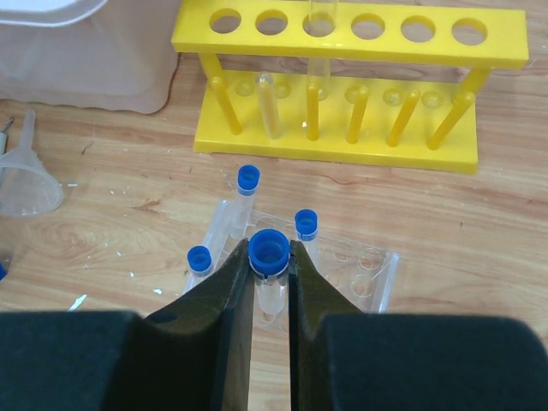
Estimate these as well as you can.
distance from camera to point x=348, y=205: 0.294 m
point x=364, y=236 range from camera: 0.285 m
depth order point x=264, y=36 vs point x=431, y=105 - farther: point x=431, y=105
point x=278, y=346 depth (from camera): 0.267 m
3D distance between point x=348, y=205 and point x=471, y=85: 0.125 m
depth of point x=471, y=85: 0.259 m
